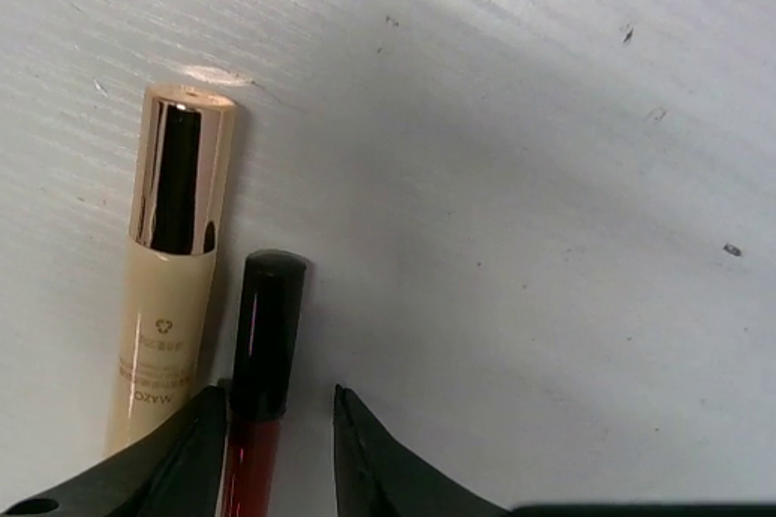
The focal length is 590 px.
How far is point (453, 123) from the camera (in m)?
0.116
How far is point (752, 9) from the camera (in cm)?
10.3
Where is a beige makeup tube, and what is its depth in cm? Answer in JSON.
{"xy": [188, 120], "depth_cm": 10.7}
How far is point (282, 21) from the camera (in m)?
0.110
